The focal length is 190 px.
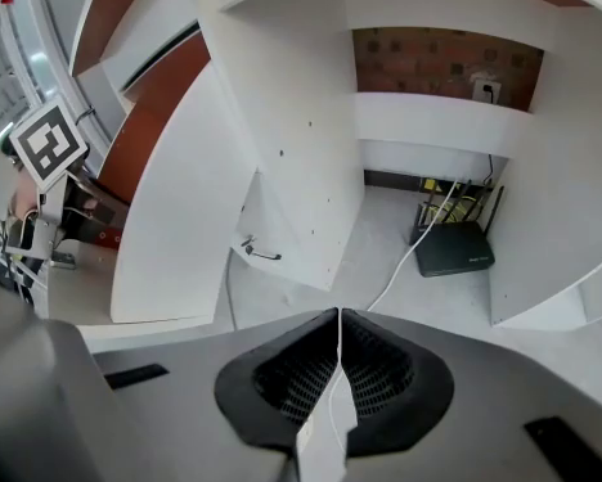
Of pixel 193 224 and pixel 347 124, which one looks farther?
pixel 347 124

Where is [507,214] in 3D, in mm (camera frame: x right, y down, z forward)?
(588, -63, 363)

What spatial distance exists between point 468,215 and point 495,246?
169 millimetres

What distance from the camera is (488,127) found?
32.6 cm

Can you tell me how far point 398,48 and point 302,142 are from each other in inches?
19.80

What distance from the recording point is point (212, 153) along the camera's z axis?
186 mm

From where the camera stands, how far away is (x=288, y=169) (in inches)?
11.35

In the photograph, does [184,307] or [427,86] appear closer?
[184,307]

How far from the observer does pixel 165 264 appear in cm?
17.1

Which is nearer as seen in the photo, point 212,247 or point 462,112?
point 212,247

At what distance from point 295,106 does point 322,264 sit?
13.96 inches

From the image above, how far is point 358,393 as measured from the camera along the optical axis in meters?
0.09

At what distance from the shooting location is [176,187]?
0.17m

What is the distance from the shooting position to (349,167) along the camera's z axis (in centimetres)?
52.4

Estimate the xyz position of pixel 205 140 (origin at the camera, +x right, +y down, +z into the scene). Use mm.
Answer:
(-98, -95, 174)

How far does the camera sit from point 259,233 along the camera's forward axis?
1.389 ft

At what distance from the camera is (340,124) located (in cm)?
41.1

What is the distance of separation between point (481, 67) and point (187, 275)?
855 mm

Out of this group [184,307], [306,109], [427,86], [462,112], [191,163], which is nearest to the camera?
[191,163]

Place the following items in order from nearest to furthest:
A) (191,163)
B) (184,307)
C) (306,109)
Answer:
(191,163), (184,307), (306,109)

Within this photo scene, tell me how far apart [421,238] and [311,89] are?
0.52 meters

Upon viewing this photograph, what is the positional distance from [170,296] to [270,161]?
19.5 cm

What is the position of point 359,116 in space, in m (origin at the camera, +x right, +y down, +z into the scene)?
(0.161, -0.370, 0.486)
